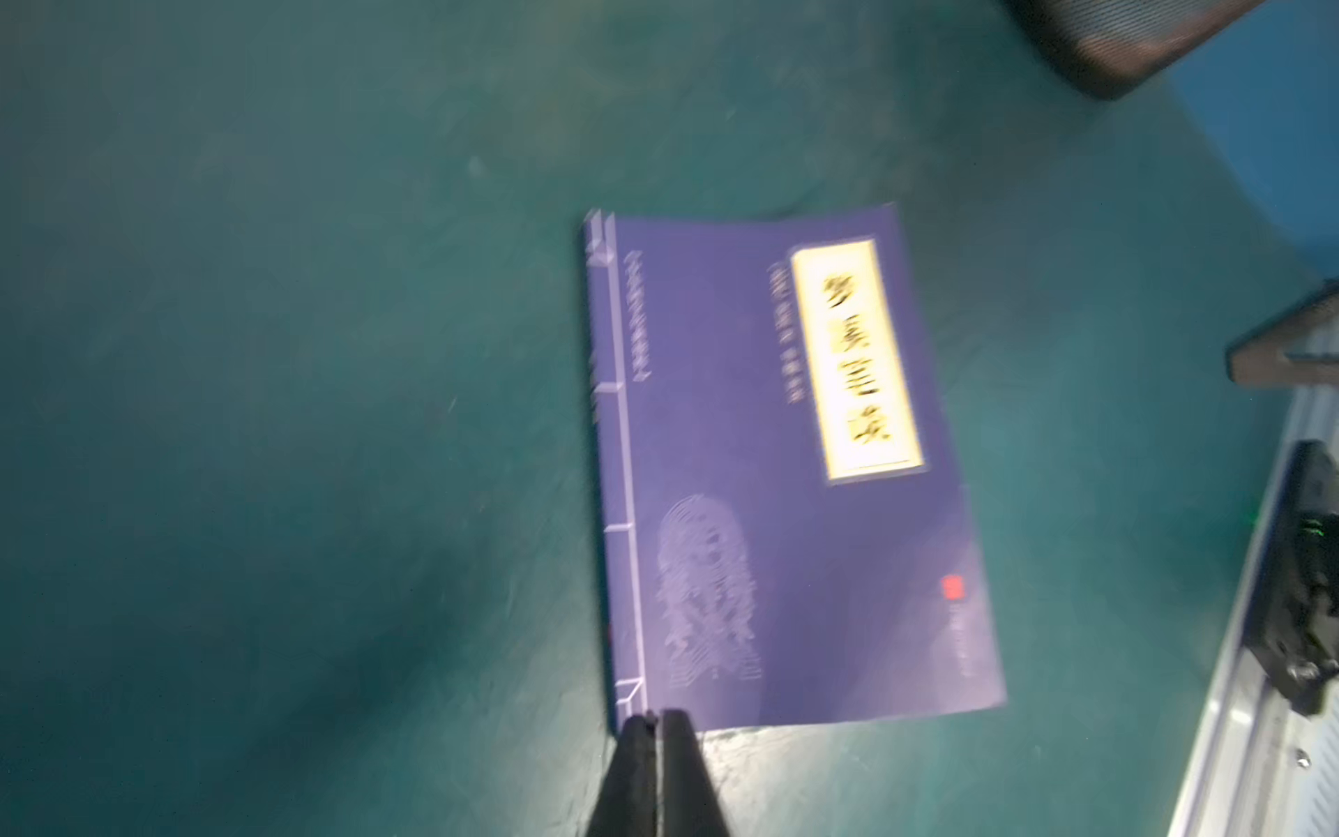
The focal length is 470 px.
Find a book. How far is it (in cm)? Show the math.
Location: (797, 579)
Edge pixels: (599, 474), (953, 451)
Span in pixels = √((953 − 599)² + (474 − 451)²) = 355 px
Physical span ≈ 13.3 cm
Depth = focal length × physical span ÷ span in pixels = 470 × 13.3 ÷ 355 = 17.6 cm
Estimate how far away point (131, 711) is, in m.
0.119
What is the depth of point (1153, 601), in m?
0.260
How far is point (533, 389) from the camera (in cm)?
16.3
